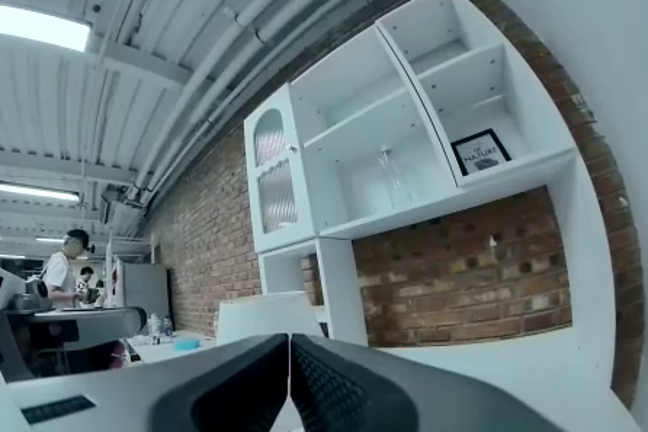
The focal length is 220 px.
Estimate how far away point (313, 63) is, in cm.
115.1
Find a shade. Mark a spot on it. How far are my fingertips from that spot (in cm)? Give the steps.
Where the fingertips would meet: at (280, 332), depth: about 10.7 cm
Shade: at (259, 316), depth: about 28.8 cm
Forward = object depth - fingertip depth = 28.8 - 10.7 = 18.1 cm
Right of the fingertips: about -4.1 cm
Down from the fingertips: about 6.7 cm
Total distance = sqrt(forward^2 + right^2 + down^2) = sqrt(18.1^2 + (-4.1)^2 + 6.7^2) = 19.7 cm
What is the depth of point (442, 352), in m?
0.586
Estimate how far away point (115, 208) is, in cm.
318.0
